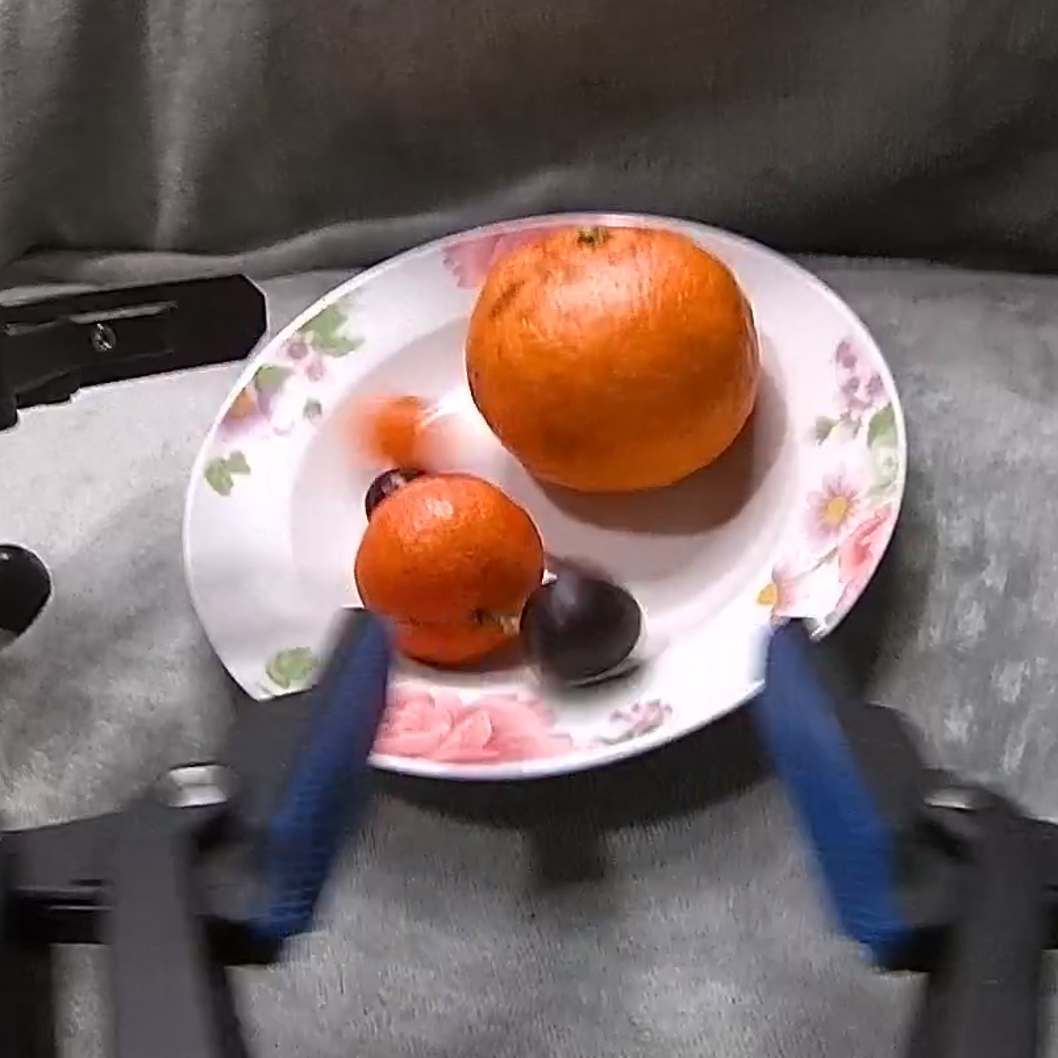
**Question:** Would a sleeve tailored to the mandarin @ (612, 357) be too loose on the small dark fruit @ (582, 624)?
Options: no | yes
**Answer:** yes

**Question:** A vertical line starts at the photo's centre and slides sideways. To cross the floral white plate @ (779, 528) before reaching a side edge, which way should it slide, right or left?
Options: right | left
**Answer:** right

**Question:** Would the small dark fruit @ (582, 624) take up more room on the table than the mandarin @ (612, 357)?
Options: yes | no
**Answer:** no

